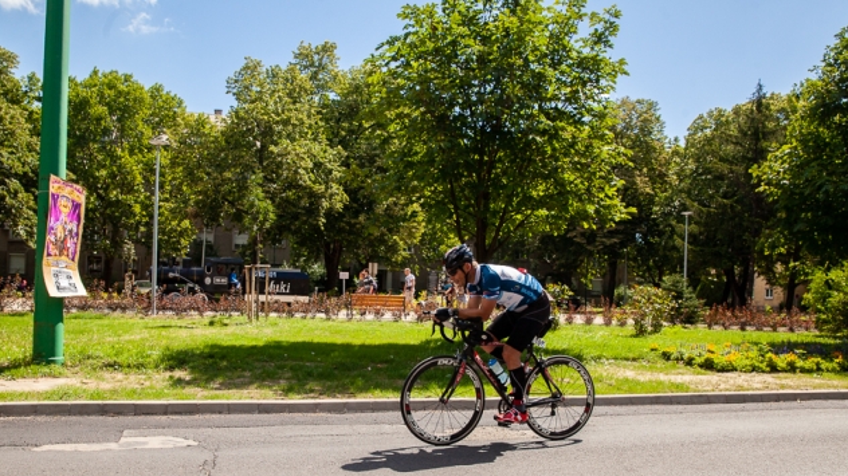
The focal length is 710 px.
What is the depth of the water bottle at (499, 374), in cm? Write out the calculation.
Edge pixels: (489, 359), (507, 385)
Real span: about 30.2 cm
Span in pixels = sqrt((507 - 489)^2 + (385 - 359)^2) = 32 px
Distance from the camera = focal length * real span / span in pixels = 710 * 30.2 / 32 = 670.1 cm
